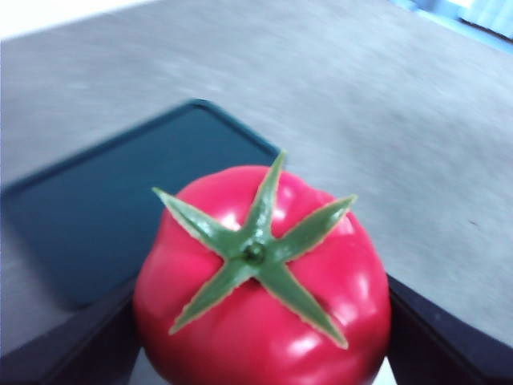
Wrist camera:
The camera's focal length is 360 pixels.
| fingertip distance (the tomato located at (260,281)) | 2.8 cm |
